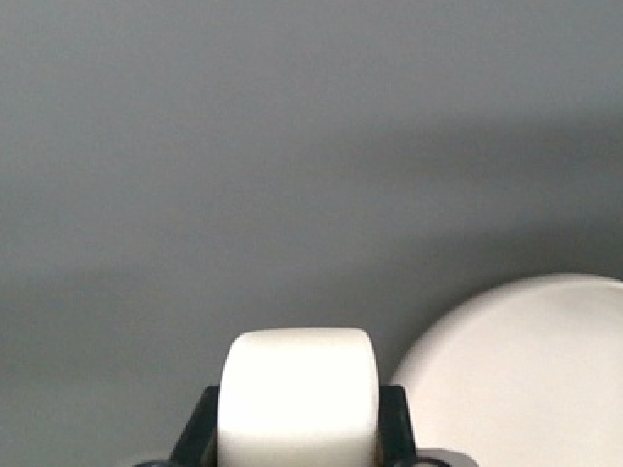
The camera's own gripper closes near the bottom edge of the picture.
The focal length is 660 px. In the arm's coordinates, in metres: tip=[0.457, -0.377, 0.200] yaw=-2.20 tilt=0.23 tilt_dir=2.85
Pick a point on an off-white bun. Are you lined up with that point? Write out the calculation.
Off-white bun: at (297, 452)
Where the gripper would land: (306, 451)
Error right in the picture ≈ -0.001 m
Error up in the picture ≈ 0.024 m
Picture right, in the arm's axes = (cos(yaw), sin(yaw)) = (cos(-2.20), sin(-2.20)) = (-0.589, -0.808)
Picture up, in the arm's axes = (-sin(yaw), cos(yaw)) = (0.808, -0.589)
Move = error right × picture right + error up × picture up = -0.001 × (-0.589, -0.808) + 0.024 × (0.808, -0.589) = (0.020, -0.013) m
Goal = tip + move = (0.457, -0.377) + (0.020, -0.013) = (0.477, -0.390) m
Length of the move = √(0.020² + (-0.013)²) = 0.024 m
Lined up (within 0.02 m)? 0.024 ≥ 0.02, so no
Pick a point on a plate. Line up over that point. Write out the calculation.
Plate: at (581, 393)
Where the gripper would land: (306, 451)
Error right in the picture ≈ 0.174 m
Error up in the picture ≈ -0.134 m (measured in the arm's xy plane; from this camera angle, the point appears above the landing spot)
Picture right, in the arm's axes = (cos(yaw), sin(yaw)) = (cos(-2.20), sin(-2.20)) = (-0.589, -0.808)
Picture up, in the arm's axes = (-sin(yaw), cos(yaw)) = (0.808, -0.589)
Move = error right × picture right + error up × picture up = 0.174 × (-0.589, -0.808) + (-0.134) × (0.808, -0.589) = (-0.211, -0.062) m
Goal = tip + move = (0.457, -0.377) + (-0.211, -0.062) = (0.246, -0.439) m
Length of the move = √((-0.211)² + (-0.062)²) = 0.220 m
Lined up already (within 0.02 m)? 0.220 ≥ 0.02, so no
